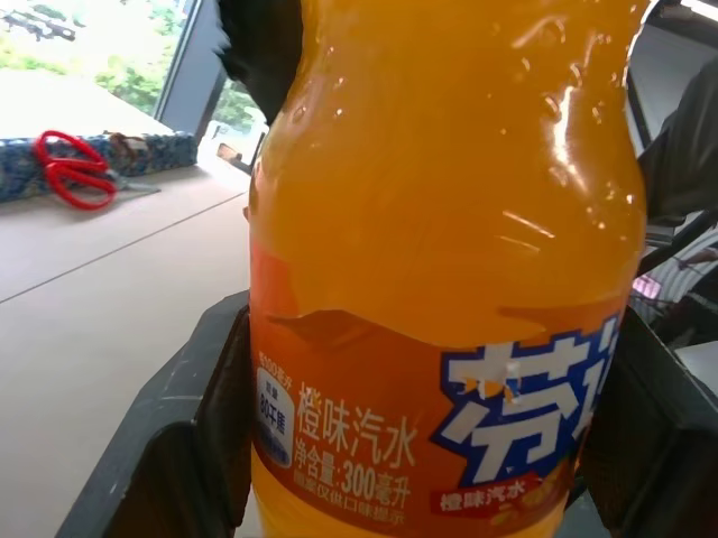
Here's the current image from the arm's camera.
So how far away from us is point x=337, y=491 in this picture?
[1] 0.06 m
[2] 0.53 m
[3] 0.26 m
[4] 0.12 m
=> [1]
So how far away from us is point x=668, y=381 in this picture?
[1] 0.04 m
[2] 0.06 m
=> [2]
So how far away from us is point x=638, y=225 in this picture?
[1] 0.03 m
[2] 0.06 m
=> [2]
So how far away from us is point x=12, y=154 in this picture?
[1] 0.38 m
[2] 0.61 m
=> [1]
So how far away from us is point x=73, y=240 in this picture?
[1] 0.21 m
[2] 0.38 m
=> [2]
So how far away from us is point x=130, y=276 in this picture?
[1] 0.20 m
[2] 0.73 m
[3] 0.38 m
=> [3]
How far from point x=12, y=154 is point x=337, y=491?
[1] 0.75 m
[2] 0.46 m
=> [2]
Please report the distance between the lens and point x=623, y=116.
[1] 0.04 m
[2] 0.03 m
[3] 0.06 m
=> [3]
